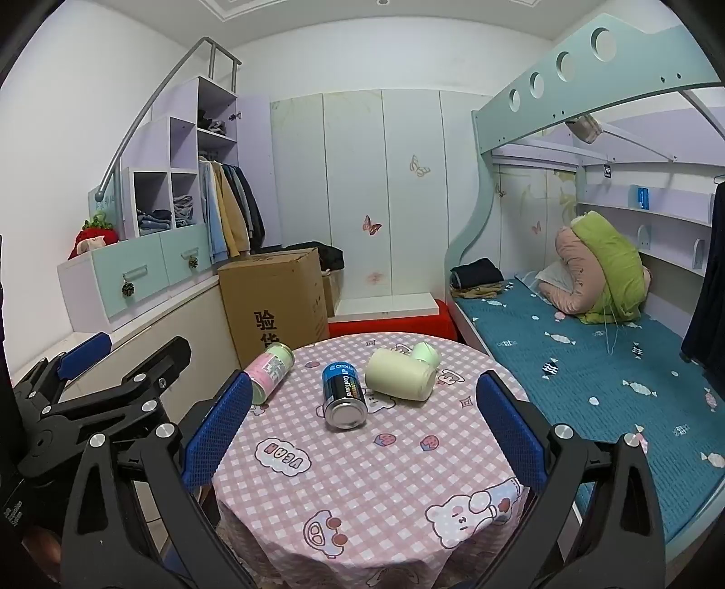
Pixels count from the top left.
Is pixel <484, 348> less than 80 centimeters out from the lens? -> no
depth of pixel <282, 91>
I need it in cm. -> 154.7 centimeters
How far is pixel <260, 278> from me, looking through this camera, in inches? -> 47.6 inches
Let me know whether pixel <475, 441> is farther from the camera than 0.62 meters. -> no
